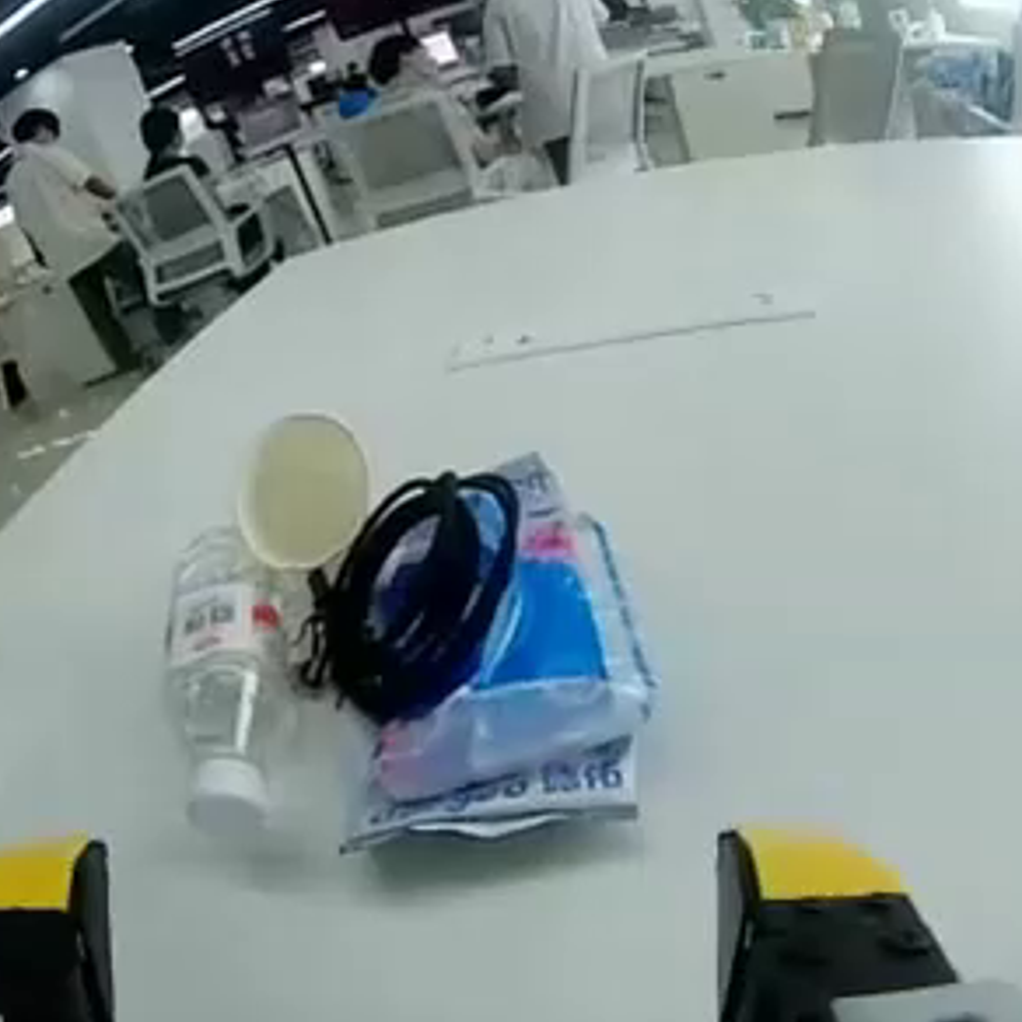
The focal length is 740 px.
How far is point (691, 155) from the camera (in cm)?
250.6
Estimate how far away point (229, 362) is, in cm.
81.6
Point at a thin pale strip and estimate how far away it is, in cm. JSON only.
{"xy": [635, 334], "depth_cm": 52.3}
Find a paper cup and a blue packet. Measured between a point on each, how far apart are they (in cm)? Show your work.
Paper cup: pixel (306, 488), depth ≈ 35.3 cm
Blue packet: pixel (519, 691), depth ≈ 24.1 cm
Difference in the image plane ≈ 11.4 cm
Depth difference = 35.3 - 24.1 = 11.2 cm
Straight-line distance = √(difference in the image plane² + depth difference²) = √(11.4² + 11.2²) = 16.0 cm
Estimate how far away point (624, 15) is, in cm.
399.0
